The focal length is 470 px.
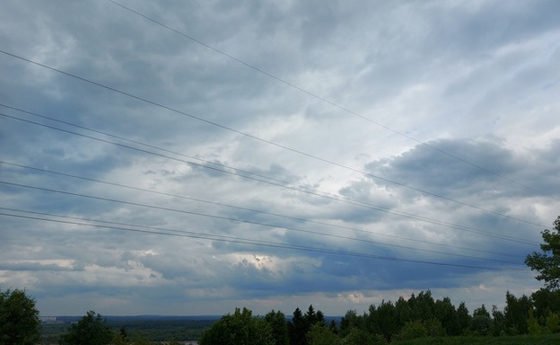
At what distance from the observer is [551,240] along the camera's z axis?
67.4 metres

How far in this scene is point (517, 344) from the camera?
59.0m

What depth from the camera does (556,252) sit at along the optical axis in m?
67.4

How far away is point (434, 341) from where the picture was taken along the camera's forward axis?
7212cm

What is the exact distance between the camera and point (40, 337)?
251 ft

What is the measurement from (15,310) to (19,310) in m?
0.53

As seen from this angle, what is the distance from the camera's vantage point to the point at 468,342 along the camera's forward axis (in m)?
66.4

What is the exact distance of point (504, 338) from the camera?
2557 inches

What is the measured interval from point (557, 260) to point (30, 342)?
8091 centimetres

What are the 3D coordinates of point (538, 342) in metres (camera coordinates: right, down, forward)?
(31.83, 20.98, 57.75)

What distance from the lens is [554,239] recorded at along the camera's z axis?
67.2 meters

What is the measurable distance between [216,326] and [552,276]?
50.6 metres

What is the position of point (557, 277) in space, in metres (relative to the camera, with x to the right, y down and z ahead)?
(39.68, 14.93, 66.88)

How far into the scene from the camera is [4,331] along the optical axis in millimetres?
71375

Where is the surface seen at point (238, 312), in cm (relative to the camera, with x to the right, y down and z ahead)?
(-689, 2303, 7725)
